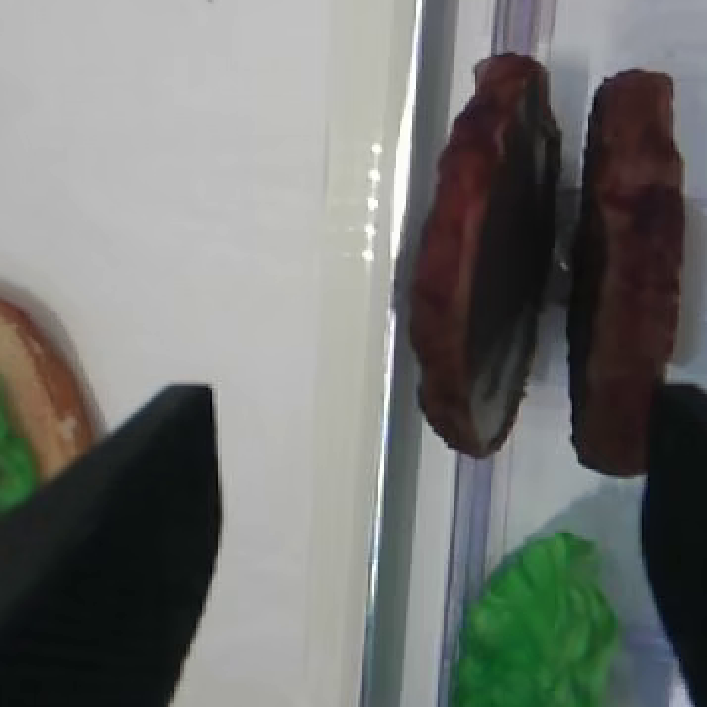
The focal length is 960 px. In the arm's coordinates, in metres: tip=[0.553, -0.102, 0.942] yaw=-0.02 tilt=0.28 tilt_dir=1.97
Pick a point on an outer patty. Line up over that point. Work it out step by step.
Outer patty: pixel (624, 270)
Going straight down, the gripper lands at: (466, 340)
Gap right in the image ≈ 0.029 m
Gap up in the image ≈ 0.015 m
Image right, in the arm's axes = (cos(yaw), sin(yaw)) = (cos(-0.02), sin(-0.02)) = (1.000, -0.020)
Image up, in the arm's axes = (-sin(yaw), cos(yaw)) = (0.020, 1.000)
Move = gap right × image right + gap up × image up = 0.029 × (1.000, -0.020) + 0.015 × (0.020, 1.000) = (0.029, 0.014) m
New position = tip + move = (0.553, -0.102) + (0.029, 0.014) = (0.582, -0.088) m
Length of the move = √(0.029² + 0.014²) = 0.032 m
Lined up before moving (within 0.02 m)? 0.032 ≥ 0.02, so no
